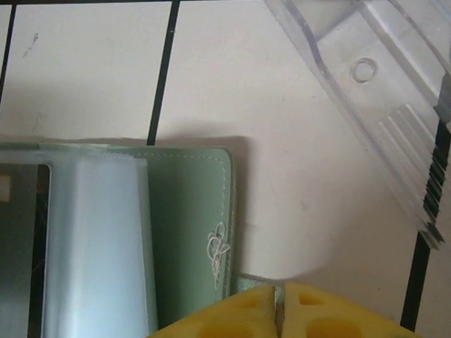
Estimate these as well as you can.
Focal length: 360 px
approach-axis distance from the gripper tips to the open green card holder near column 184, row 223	1.5 inches
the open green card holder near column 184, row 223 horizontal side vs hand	Left
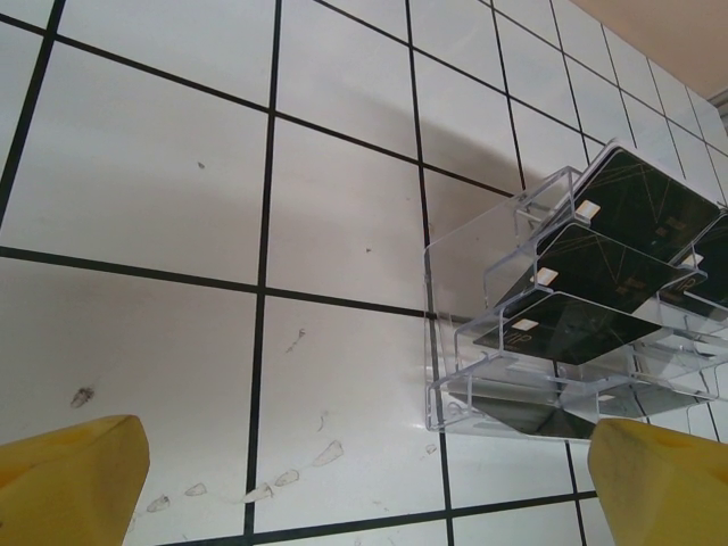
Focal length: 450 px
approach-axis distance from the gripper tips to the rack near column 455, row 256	7.3 inches
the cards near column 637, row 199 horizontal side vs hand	Right
